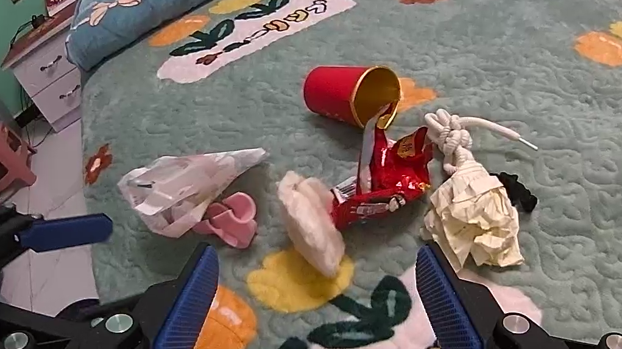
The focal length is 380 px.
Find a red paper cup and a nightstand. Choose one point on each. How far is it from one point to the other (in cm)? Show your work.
Red paper cup: pixel (351, 96), depth: about 32.7 cm
Nightstand: pixel (49, 75), depth: about 135.3 cm
Offset across the image: about 124.3 cm
Depth offset = 135.3 - 32.7 = 102.6 cm
Total distance = sqrt(offset across the image^2 + depth offset^2) = sqrt(124.3^2 + 102.6^2) = 161.2 cm
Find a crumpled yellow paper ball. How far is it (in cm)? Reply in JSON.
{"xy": [476, 224], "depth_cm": 22.4}
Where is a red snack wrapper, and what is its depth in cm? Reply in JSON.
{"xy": [384, 178], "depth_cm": 26.7}
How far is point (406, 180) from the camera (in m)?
0.274
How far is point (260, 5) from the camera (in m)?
0.659
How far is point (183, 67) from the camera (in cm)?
56.4
